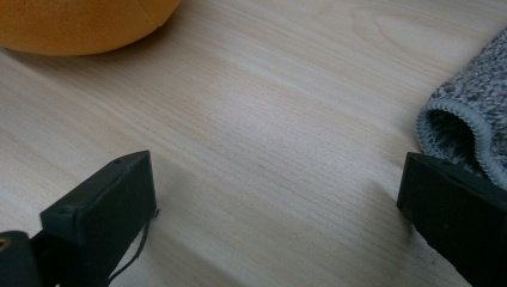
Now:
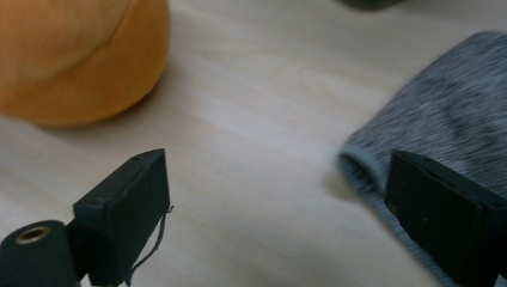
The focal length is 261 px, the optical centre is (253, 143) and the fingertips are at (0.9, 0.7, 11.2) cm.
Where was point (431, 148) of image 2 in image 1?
out of view
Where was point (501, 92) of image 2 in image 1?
out of view
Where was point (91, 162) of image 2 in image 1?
[85, 108]
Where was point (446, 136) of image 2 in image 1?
out of view
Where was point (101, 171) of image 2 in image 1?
[96, 120]
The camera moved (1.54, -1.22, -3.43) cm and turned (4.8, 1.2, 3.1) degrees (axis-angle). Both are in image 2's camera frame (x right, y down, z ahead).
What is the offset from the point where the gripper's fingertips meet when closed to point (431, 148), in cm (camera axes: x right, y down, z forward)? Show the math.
In image 1: out of view, so can't triangulate
Depth ≈ 13.5 cm
Right of the camera = (x - centre x) * depth / focal length = (431 - 253) * 13.5 / 261 = 9.2 cm
Down from the camera = (y - centre y) * depth / focal length = (148 - 143) * 13.5 / 261 = 0.3 cm
From the fingertips = (right, down, depth) - fingertips = (9.2, 0.3, 13.5) - (0.9, 0.7, 11.2) = (8.3, -0.4, 2.3) cm
Between the fingers? no
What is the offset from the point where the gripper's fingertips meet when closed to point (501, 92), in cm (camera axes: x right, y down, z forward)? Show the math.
In image 1: out of view, so can't triangulate
Depth ≈ 14.4 cm
Right of the camera = (x - centre x) * depth / focal length = (501 - 253) * 14.4 / 261 = 13.7 cm
Down from the camera = (y - centre y) * depth / focal length = (92 - 143) * 14.4 / 261 = -2.8 cm
From the fingertips = (right, down, depth) - fingertips = (13.7, -2.8, 14.4) - (0.9, 0.7, 11.2) = (12.8, -3.5, 3.2) cm
Between the fingers? no
